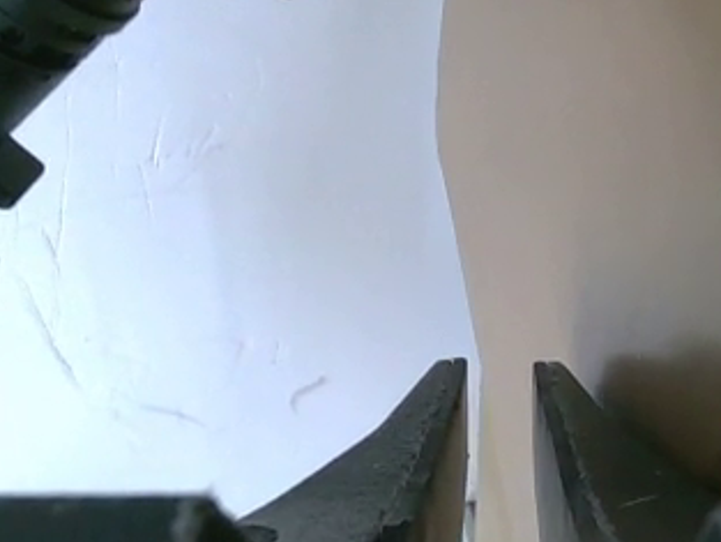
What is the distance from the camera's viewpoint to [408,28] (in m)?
0.566

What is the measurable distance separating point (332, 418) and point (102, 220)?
0.753ft

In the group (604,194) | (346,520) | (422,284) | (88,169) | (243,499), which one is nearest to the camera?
(346,520)

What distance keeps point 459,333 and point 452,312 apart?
0.019 m

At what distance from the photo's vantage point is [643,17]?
0.119m

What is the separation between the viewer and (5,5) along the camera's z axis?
262 mm

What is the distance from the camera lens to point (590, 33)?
0.466ft

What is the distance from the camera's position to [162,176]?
606mm

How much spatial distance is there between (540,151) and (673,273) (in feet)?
0.226

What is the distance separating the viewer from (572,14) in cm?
15.1

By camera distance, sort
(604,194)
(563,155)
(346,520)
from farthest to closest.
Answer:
(563,155), (604,194), (346,520)

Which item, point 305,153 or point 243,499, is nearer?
point 305,153

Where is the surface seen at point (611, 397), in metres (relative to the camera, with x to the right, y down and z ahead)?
(0.041, 0.021, 0.143)

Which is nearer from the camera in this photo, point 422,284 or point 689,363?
point 689,363

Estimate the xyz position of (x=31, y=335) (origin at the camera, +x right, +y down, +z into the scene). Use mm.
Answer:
(-222, 44, 660)

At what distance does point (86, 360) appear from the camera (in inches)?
26.51

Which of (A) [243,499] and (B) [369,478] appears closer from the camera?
(B) [369,478]

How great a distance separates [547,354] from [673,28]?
8.7 centimetres

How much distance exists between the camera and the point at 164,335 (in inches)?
26.27

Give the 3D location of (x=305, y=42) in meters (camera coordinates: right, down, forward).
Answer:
(-0.033, -0.142, 0.567)

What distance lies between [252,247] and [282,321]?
0.064 meters

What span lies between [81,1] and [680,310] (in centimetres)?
21.1

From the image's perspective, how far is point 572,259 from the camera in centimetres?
16.1
